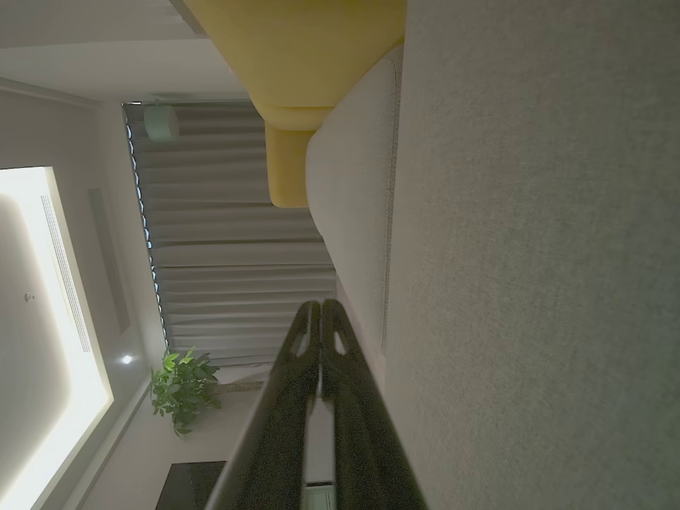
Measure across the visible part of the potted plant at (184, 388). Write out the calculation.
Physical size ~ 72.2 cm
Edges: (182, 358), (188, 433)
Size in the image = sqrt((188 - 182)**2 + (433 - 358)**2) = 75 px
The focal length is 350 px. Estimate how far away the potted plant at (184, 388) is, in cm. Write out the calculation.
Depth = focal length * physical size / size in the image = 350 * 72.2 / 75 = 336.9 cm
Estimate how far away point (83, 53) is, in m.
1.702
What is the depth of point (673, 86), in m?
0.100
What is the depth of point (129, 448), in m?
3.101
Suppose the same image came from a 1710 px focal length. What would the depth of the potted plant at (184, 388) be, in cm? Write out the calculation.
Depth = focal length * physical size / size in the image = 1710 * 72.2 / 75 = 1646.2 cm
